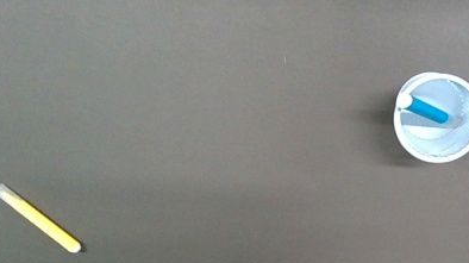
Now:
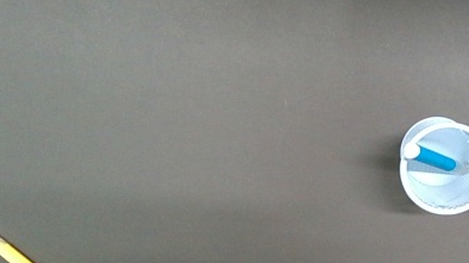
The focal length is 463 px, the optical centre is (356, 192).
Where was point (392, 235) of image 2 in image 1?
[388, 187]
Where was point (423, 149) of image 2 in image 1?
[415, 100]
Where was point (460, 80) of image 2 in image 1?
[452, 35]
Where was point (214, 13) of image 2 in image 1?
out of view
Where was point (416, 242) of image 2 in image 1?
[411, 193]
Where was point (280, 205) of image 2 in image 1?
[281, 159]
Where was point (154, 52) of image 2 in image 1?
[156, 12]
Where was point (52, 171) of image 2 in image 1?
[63, 130]
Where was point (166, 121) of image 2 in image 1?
[170, 80]
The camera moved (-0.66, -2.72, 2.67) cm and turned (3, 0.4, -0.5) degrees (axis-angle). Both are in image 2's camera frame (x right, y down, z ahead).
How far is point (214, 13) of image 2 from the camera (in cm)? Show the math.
Same point in image 1: out of view, so can't triangulate
Depth by eye ≈ 51.6 cm
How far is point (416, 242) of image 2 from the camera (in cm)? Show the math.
Same point in image 1: (411, 193)
Lens distortion: small
Without the rotation = (411, 193) rotated by (-3, -0.4, 0.5) degrees = (408, 218)
Shift in y = 218 − 242 = -24 px
Pixels from centre = 218 − 192 = 26 px
Depth = (focal length × move down − pixels from centre × move ahead) / shift = (463 × (-2.72) − 26 × 2.67) / (-24) = (-1259.36 − 69.42) / (-24) = -1328.78 / (-24) = 55.4 cm
